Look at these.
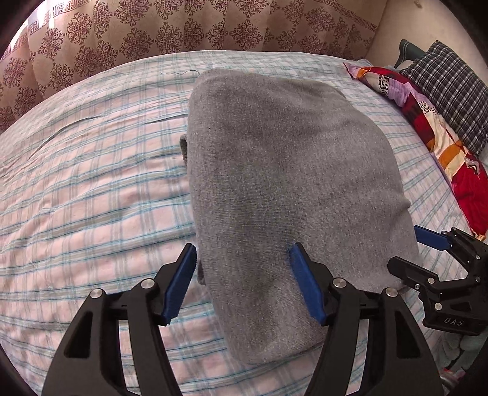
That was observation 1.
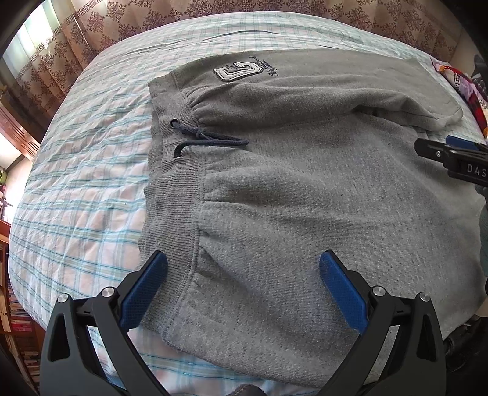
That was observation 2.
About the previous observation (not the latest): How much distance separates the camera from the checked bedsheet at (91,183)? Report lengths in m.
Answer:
roughly 0.160 m
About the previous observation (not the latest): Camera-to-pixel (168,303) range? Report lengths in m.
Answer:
roughly 0.064 m
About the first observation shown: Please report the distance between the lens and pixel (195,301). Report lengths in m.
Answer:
roughly 0.125 m
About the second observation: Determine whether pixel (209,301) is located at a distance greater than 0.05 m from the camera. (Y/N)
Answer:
Y
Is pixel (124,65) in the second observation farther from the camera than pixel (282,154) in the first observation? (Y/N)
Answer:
Y
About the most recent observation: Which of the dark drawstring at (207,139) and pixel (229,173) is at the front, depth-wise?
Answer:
pixel (229,173)
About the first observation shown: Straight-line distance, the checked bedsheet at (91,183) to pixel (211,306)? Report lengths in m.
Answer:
roughly 0.178 m
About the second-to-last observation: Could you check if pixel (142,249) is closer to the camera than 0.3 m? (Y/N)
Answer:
Y
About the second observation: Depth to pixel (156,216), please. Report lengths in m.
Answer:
roughly 0.130 m
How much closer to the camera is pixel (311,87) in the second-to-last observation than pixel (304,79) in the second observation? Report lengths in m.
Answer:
0.045 m
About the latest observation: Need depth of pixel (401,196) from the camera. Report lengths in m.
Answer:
roughly 0.131 m
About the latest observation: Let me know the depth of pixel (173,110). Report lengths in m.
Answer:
roughly 0.184 m
